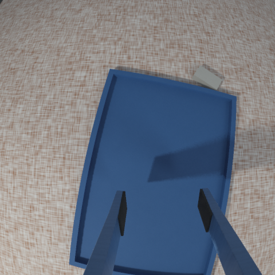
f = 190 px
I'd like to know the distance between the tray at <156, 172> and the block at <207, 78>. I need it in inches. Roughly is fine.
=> 5 in
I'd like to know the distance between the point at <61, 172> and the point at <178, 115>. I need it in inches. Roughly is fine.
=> 6 in
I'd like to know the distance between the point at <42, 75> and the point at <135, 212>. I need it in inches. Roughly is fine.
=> 8 in
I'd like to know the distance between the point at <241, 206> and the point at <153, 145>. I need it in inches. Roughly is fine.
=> 5 in
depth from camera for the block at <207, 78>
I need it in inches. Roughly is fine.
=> Roughly 8 in from the viewpoint.
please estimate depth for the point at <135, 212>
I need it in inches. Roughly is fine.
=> I'd estimate 7 in.
